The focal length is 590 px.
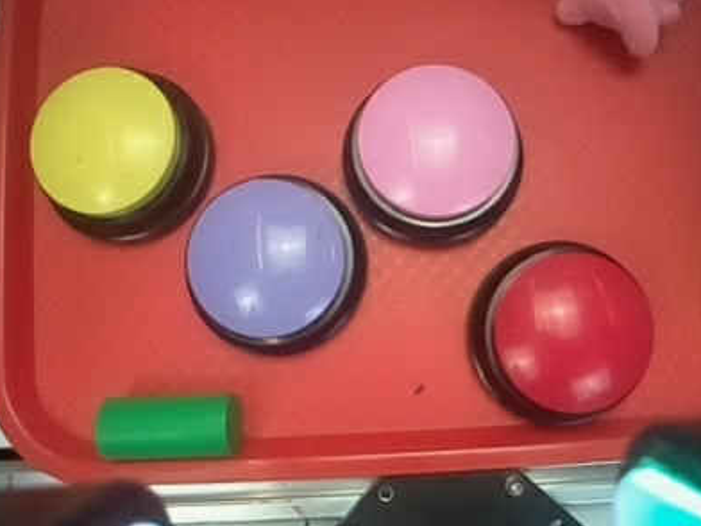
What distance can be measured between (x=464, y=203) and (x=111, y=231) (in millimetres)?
165

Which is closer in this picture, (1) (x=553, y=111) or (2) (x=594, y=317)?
(2) (x=594, y=317)

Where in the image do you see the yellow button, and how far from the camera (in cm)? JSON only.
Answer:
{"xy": [106, 140], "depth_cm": 27.8}

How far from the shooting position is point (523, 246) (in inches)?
11.37

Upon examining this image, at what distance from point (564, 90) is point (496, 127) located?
0.202 feet

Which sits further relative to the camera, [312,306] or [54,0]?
[54,0]

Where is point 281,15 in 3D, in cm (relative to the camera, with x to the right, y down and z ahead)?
(-3.6, -12.9, 31.6)

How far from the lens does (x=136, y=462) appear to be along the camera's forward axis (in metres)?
0.276

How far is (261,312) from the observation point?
0.260 m

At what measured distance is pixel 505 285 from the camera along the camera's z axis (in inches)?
10.26

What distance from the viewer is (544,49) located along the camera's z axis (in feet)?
0.996

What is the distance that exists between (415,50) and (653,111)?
0.127 metres

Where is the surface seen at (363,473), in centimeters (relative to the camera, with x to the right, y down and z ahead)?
(0.5, 9.6, 26.6)

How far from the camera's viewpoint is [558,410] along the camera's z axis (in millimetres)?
249

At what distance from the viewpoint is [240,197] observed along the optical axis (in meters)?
0.269

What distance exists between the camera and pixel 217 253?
266 millimetres

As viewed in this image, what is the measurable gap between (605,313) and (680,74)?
14.6 cm

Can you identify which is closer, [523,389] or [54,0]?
[523,389]
